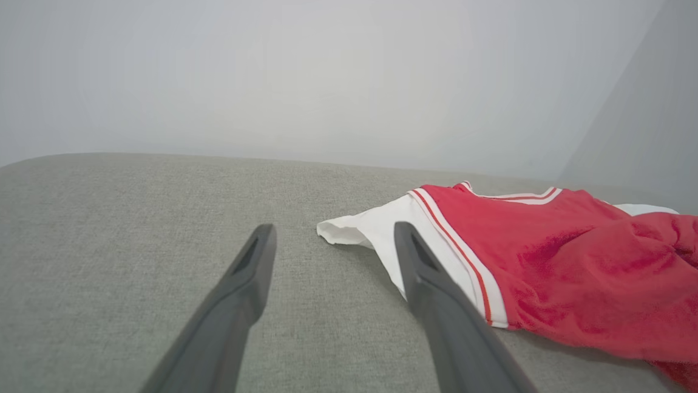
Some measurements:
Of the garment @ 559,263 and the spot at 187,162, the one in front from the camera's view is the garment @ 559,263.
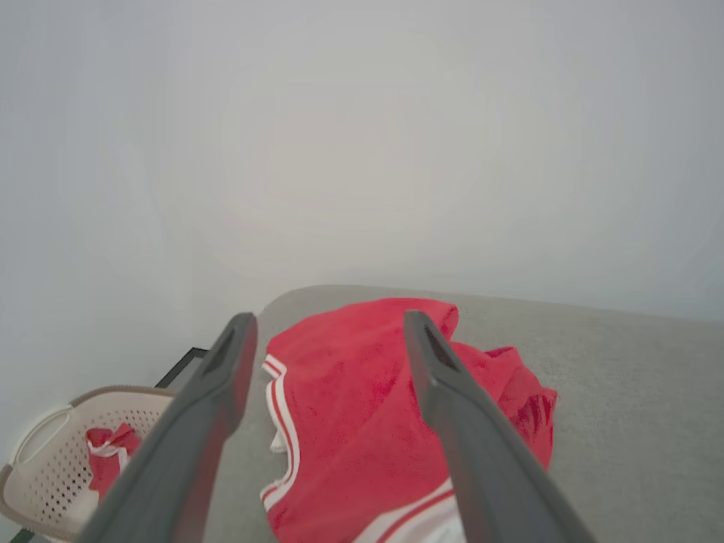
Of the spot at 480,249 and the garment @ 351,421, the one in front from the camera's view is the garment @ 351,421.
